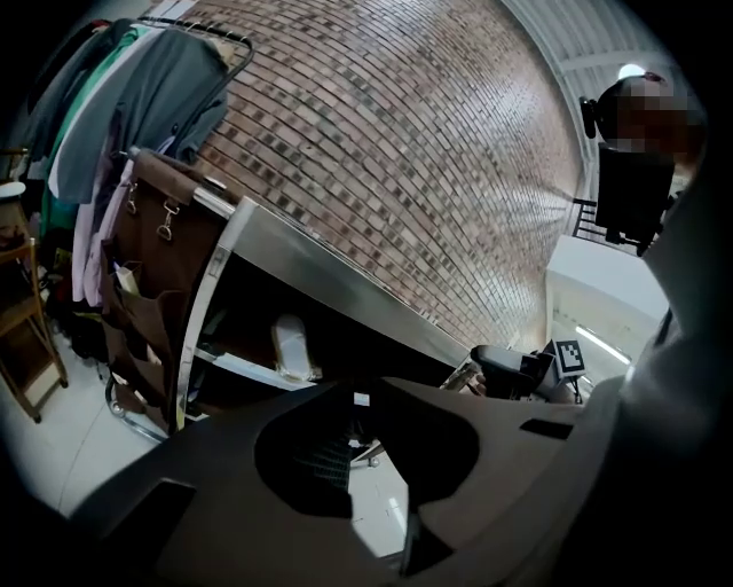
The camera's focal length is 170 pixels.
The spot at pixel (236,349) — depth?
roughly 33.8 centimeters
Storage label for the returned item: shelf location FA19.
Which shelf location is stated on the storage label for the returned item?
FA19
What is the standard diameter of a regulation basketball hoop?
A regulation basketball hoop has an inside diameter of 18 inches, or about 46 centimetres.
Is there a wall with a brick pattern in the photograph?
Yes, there is.
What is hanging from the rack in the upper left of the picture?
Garments.
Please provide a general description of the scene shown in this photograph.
The photograph shows an indoor space with a brick-patterned wall, seen through a wide-angle lens with dark gripper parts in the foreground. A metal-framed cart with a brown fabric organiser stands near a rack of hanging garments. A person whose face is blurred appears toward the upper right.
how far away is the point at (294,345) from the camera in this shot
roughly 45.4 centimeters
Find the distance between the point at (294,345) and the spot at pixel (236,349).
roughly 15.6 centimeters
